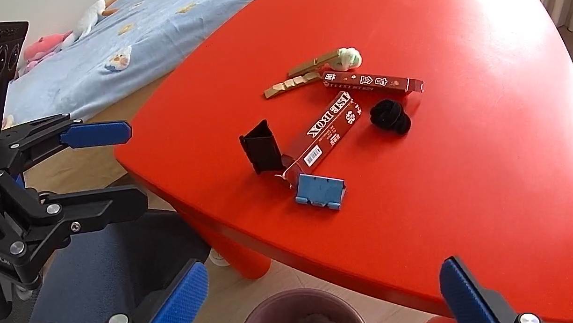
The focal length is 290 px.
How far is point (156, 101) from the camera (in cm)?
31.2
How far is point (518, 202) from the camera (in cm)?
17.8
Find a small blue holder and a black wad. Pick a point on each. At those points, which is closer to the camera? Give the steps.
Small blue holder: at (321, 193), depth ≈ 19.7 cm
Black wad: at (390, 116), depth ≈ 21.8 cm
Depths: 19.7 < 21.8
Closer to the camera: small blue holder
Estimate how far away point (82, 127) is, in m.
0.15
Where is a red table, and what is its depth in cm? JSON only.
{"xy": [486, 169], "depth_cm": 19.7}
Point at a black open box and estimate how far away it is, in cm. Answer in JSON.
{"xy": [262, 152], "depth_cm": 20.6}
